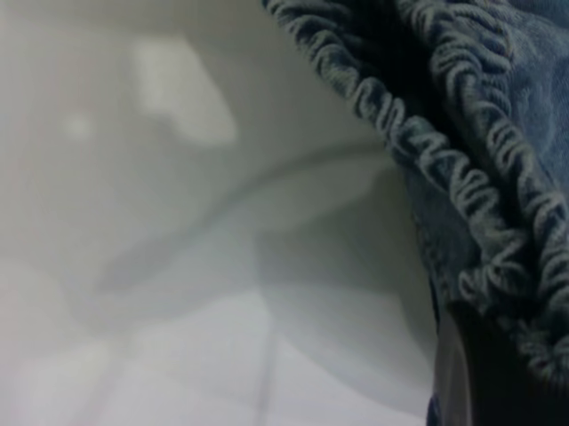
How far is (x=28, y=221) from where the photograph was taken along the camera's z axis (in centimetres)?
17.0

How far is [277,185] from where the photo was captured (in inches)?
7.62

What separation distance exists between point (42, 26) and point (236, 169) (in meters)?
0.072

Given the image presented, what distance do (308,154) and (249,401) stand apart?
96 millimetres

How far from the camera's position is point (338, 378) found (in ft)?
0.718

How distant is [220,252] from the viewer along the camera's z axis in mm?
192

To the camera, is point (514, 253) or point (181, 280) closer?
point (514, 253)

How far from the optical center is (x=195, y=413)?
20.1 cm

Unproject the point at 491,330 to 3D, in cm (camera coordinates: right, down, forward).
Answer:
(4.0, 2.2, 11.0)

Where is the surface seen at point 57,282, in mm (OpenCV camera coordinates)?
(-74, 20, 174)

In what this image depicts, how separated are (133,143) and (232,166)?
1.30 inches

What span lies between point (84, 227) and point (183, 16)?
0.242 feet

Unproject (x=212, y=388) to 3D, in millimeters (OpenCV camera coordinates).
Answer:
(-29, 62, 202)

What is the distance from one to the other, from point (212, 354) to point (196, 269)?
34mm

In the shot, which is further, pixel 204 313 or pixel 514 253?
pixel 204 313

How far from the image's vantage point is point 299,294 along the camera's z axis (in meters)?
0.206

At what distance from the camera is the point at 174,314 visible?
19.0 cm

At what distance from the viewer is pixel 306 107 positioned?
0.190 m

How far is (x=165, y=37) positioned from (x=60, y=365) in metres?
0.111

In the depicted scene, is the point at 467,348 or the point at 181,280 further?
the point at 181,280

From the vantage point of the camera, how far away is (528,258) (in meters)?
0.118
